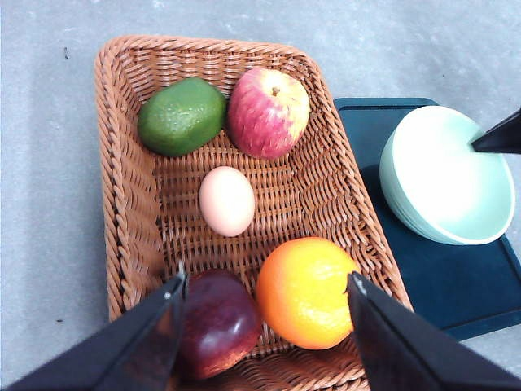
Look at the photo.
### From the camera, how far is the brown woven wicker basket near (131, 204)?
In camera coordinates, the brown woven wicker basket near (131, 204) has a depth of 10.1 inches.

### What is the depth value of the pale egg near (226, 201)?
Looking through the camera, the pale egg near (226, 201) is about 11.1 inches away.

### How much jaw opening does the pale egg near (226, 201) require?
The real-world width of the pale egg near (226, 201) is close to 1.7 inches.

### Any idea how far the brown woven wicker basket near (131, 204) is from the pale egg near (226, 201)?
The vector from the brown woven wicker basket near (131, 204) to the pale egg near (226, 201) has a length of 2.7 inches.

